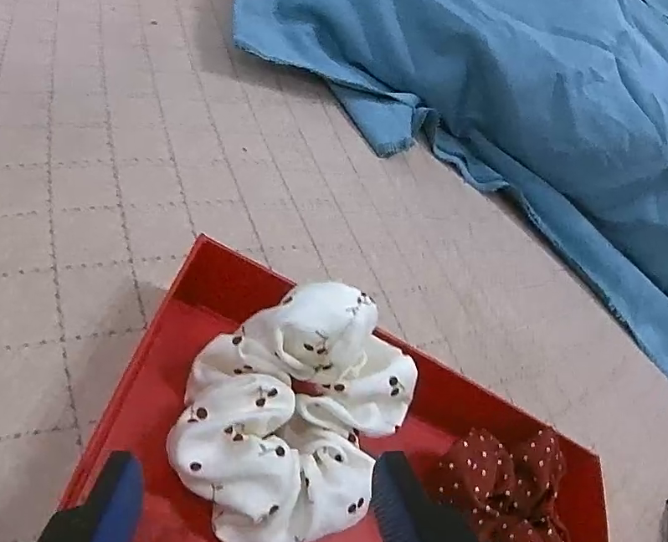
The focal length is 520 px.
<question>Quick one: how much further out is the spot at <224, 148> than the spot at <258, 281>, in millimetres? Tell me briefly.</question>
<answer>102 mm.</answer>
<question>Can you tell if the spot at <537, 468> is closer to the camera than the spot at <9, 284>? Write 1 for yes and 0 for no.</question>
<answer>0</answer>
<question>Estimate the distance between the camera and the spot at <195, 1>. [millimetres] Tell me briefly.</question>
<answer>The depth is 421 mm.</answer>
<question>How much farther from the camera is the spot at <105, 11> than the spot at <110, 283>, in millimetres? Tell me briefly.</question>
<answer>153 mm farther.</answer>
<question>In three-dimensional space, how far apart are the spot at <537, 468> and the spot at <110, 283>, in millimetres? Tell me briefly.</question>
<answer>~199 mm</answer>
